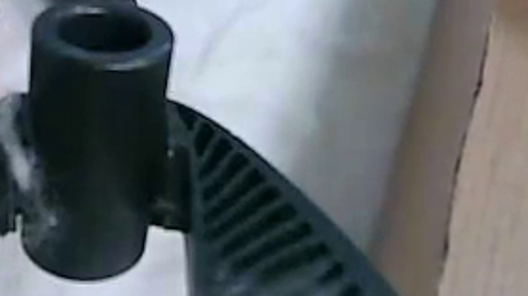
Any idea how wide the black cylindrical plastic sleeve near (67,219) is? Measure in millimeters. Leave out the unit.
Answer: 21
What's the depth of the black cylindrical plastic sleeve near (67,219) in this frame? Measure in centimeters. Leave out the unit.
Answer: 12.8
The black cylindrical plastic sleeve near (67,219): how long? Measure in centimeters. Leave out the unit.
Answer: 4.3
